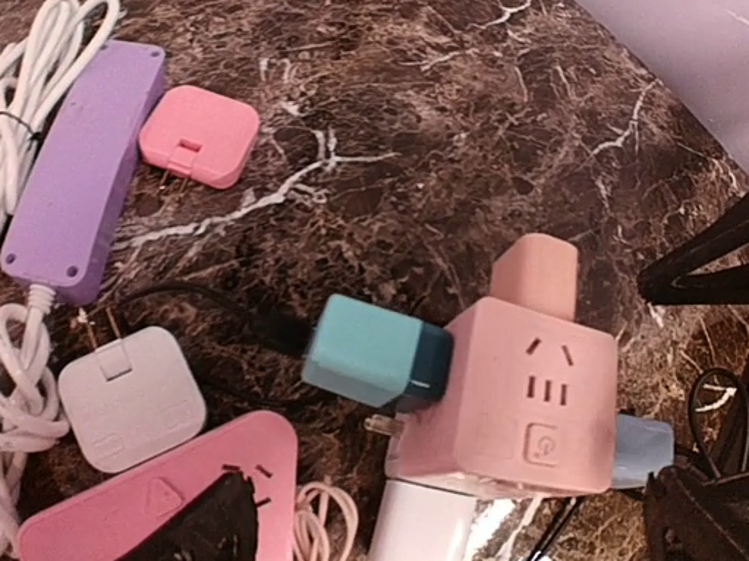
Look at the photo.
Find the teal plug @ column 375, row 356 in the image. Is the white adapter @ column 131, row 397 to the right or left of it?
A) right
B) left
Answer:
B) left
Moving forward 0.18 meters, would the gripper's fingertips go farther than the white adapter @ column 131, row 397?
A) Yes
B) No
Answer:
A) Yes
